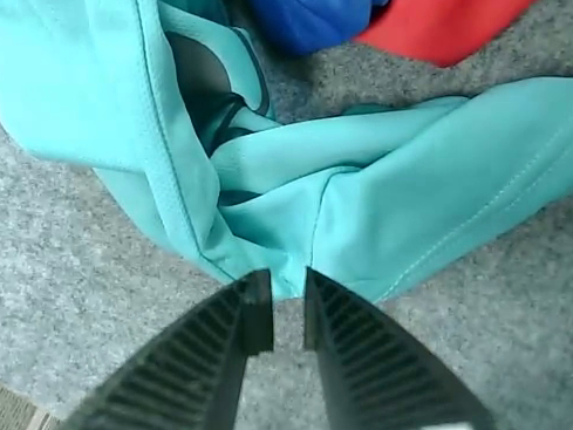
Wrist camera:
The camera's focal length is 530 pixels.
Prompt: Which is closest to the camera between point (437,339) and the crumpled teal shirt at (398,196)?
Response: the crumpled teal shirt at (398,196)

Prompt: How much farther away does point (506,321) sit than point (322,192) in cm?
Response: 3.1 centimeters

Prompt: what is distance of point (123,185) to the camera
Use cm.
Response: 18.6 centimeters

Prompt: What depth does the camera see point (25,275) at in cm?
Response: 24.9 centimeters

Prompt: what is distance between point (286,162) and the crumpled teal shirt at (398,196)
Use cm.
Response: 4.0 centimeters

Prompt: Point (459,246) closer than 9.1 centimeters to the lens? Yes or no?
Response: no

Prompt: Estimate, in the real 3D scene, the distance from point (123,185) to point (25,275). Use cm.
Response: 9.7 centimeters

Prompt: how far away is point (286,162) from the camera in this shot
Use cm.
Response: 18.3 centimeters

